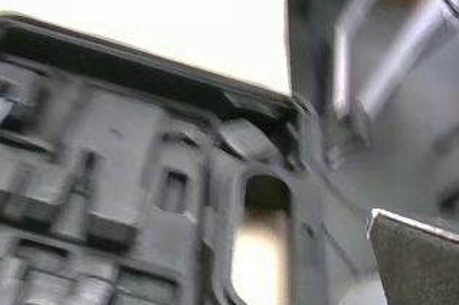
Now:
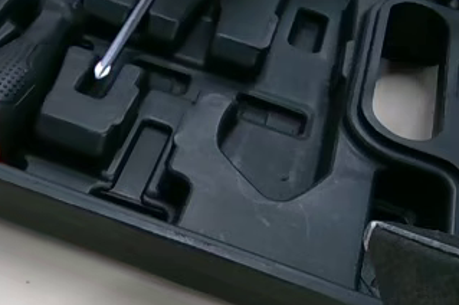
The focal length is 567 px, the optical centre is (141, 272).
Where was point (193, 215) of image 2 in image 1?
out of view
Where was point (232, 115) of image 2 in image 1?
[110, 296]
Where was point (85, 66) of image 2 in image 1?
out of view
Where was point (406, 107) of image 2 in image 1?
[264, 259]
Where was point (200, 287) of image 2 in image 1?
out of view
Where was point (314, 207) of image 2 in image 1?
out of view
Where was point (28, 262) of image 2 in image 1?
out of view
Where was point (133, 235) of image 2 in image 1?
out of view
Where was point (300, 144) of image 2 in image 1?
out of view
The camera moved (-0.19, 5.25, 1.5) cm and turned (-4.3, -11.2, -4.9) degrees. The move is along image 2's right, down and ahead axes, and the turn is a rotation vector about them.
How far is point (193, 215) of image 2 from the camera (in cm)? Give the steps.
Match in image 1: out of view, so can't triangulate
Estimated depth: about 17.7 cm
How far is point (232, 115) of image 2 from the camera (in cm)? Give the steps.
Match in image 1: (110, 296)
Lens distortion: small
With the camera's turn undone = (110, 296) rotated by (4.3, 11.2, 4.9) degrees = (221, 255)
Shift in y = 255 - 115 = 140 px
Pixels from centre = 255 - 272 = -17 px
Depth = (focal length * move down - pixels from centre * move ahead) / shift = (567 * 5.25 - (-17) * 1.5) / 140 = (2976.75 - (-25.5)) / 140 = 3002.25 / 140 = 21.4 cm
